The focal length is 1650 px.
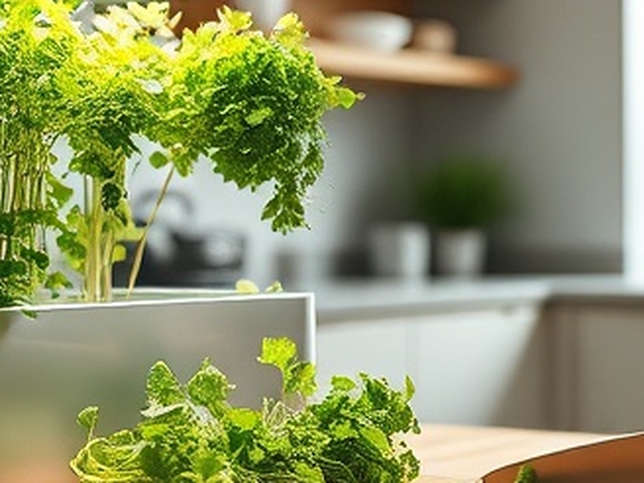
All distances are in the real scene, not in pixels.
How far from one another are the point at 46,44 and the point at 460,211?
343 cm

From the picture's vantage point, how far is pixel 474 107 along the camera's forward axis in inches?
185

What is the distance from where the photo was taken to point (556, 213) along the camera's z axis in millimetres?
4538

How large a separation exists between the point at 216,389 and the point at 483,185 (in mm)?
3438

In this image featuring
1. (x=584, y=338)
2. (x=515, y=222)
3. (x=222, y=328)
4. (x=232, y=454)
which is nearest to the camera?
(x=232, y=454)

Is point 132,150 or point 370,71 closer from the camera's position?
point 132,150

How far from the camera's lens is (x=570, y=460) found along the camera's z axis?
1.34 meters

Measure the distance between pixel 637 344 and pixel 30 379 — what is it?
280 cm

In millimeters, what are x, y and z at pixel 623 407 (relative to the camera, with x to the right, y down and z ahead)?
(690, 380, 3785)

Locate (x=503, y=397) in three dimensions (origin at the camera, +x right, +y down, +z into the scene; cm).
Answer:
(42, 36, 380)

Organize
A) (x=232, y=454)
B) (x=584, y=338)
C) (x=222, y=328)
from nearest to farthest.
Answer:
(x=232, y=454) → (x=222, y=328) → (x=584, y=338)

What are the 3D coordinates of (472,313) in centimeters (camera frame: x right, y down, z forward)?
(34, 16, 370)

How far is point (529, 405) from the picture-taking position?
390cm

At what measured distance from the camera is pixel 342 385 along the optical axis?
121 cm

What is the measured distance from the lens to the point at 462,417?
364 centimetres

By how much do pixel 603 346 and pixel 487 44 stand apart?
1152 millimetres

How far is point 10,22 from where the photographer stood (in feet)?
3.69

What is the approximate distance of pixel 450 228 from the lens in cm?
457

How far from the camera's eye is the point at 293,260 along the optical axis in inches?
170

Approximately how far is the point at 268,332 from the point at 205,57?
0.81 feet

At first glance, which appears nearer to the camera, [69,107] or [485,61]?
[69,107]

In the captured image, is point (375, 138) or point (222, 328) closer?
point (222, 328)

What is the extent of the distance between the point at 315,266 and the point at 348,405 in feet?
10.6
